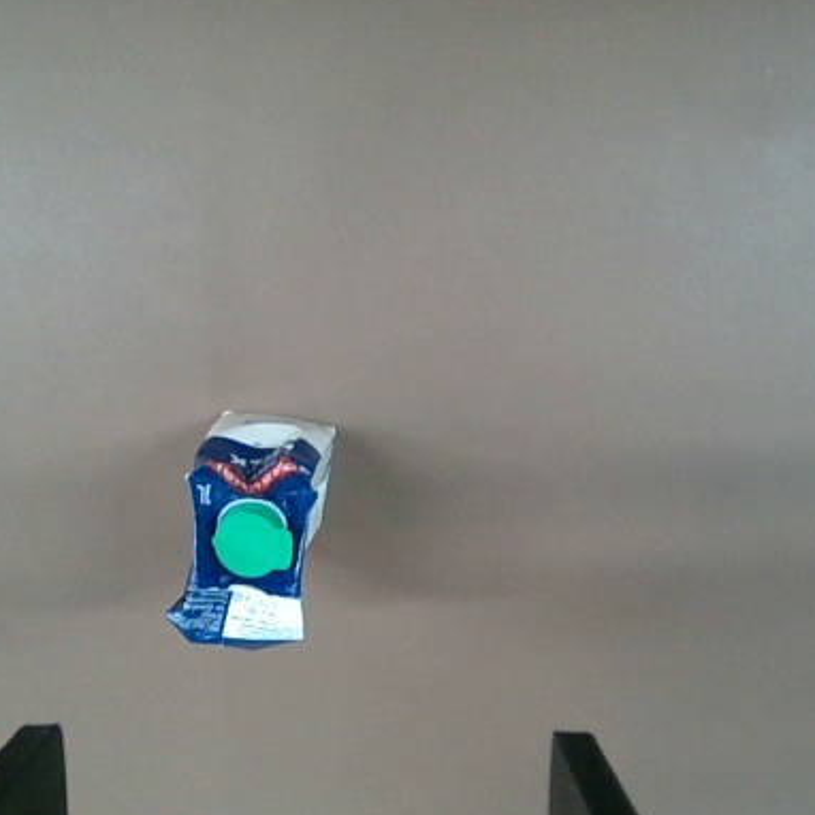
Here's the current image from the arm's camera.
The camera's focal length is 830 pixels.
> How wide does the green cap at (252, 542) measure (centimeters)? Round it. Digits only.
3
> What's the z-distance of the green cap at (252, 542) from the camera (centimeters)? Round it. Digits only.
36
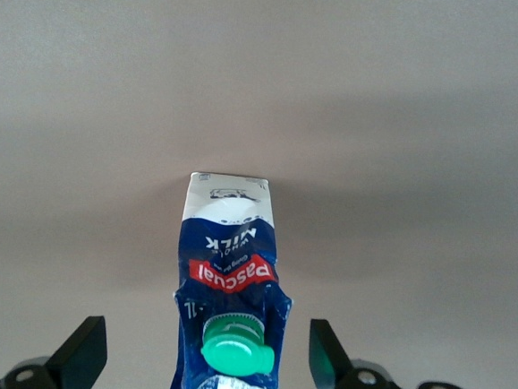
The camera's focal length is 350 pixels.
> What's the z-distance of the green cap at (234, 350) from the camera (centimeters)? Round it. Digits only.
16
